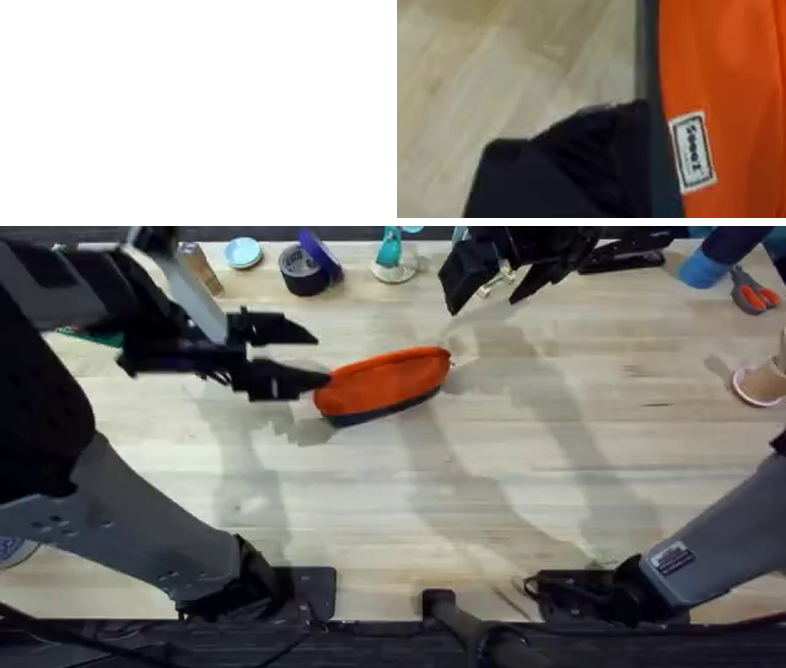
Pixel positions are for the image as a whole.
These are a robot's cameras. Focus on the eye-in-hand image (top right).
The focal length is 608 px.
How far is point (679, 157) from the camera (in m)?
0.295
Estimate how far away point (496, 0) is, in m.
0.351
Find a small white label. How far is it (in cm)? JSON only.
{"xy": [693, 152], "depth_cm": 29.0}
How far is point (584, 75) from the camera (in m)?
0.345
